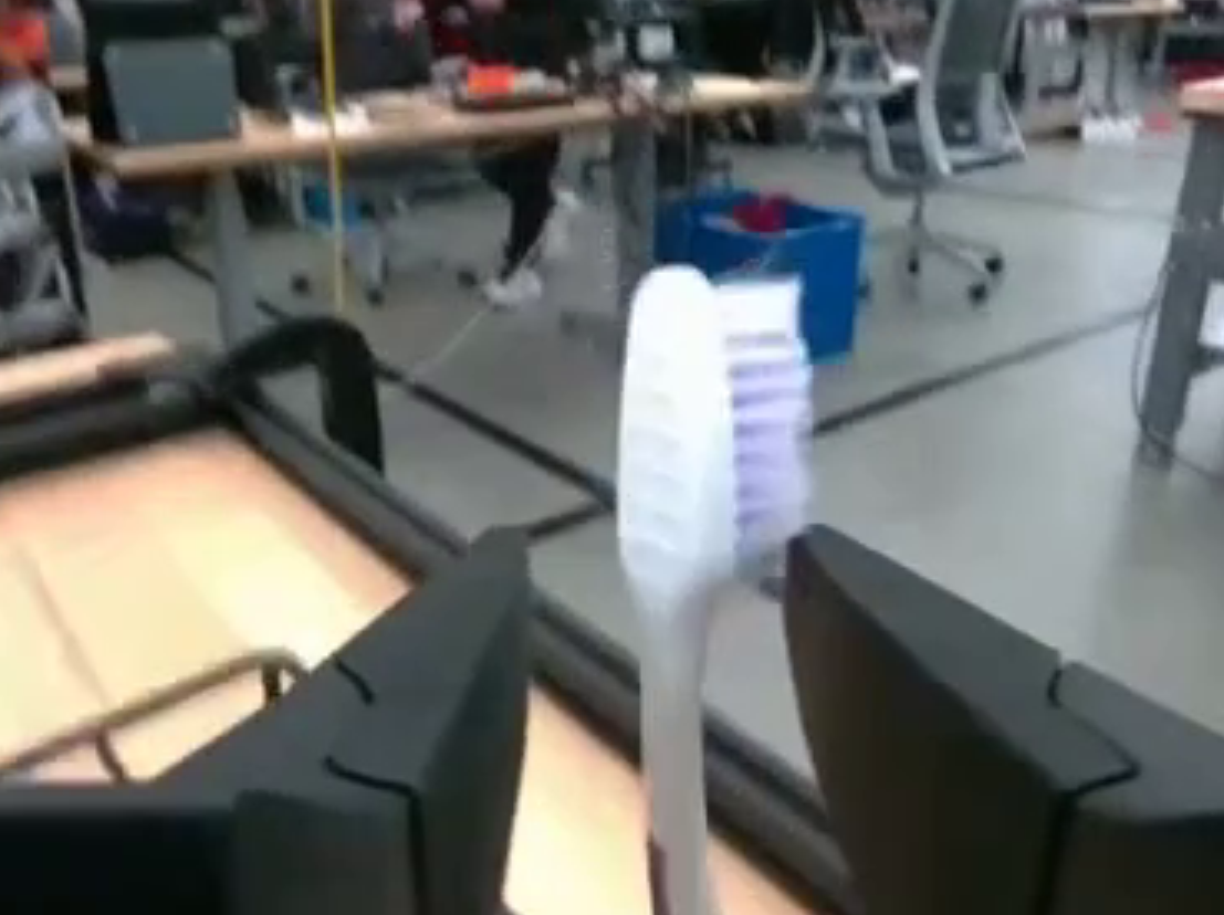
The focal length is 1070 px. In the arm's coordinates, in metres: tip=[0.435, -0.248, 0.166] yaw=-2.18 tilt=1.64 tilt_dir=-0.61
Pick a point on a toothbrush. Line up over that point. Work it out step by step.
Toothbrush: at (684, 445)
Where the gripper would land: (656, 590)
Offset right in the image ≈ 0.004 m
Offset up in the image ≈ 0.008 m
Image right, in the arm's axes = (cos(yaw), sin(yaw)) = (cos(-2.18), sin(-2.18)) = (-0.572, -0.820)
Image up, in the arm's axes = (-sin(yaw), cos(yaw)) = (0.820, -0.572)
Move = offset right × image right + offset up × image up = 0.004 × (-0.572, -0.820) + 0.008 × (0.820, -0.572) = (0.004, -0.008) m
Goal = tip + move = (0.435, -0.248) + (0.004, -0.008) = (0.439, -0.256) m
Length of the move = √(0.004² + (-0.008)²) = 0.009 m
Already lined up (within 0.02 m)? 0.009 < 0.02, so yes
